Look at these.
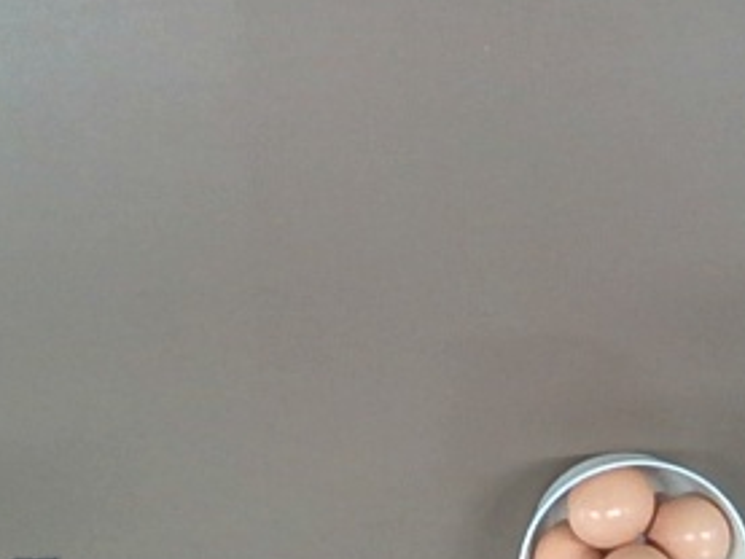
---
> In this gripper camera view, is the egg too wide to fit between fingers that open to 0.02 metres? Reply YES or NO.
YES
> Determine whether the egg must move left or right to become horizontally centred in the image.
left
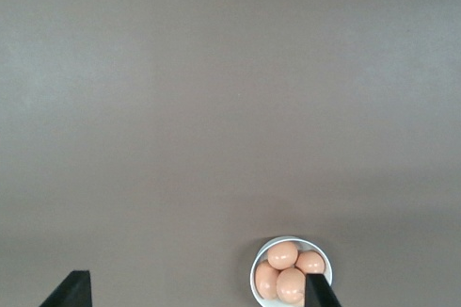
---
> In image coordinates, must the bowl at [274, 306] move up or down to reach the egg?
up
